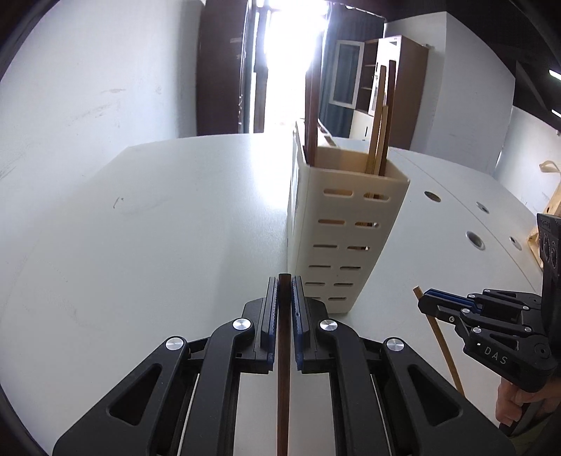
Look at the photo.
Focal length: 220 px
Judging by eye, the surface at (151, 342) is 7 inches from the camera.
Judging by eye, the surface at (324, 123) is 109 inches from the camera.
Judging by eye, the surface at (419, 375) is 2 inches from the camera.
Judging by eye, the surface at (336, 53) is 82 inches from the camera.
Judging by eye, the surface at (272, 121) is 115 inches from the camera.
Judging by eye, the surface at (331, 188) is 5 inches from the camera.
From where the picture was taken, the surface at (392, 66) is about 5 inches away.
The estimated distance from the surface at (419, 375) to the surface at (324, 123) is 127 inches.
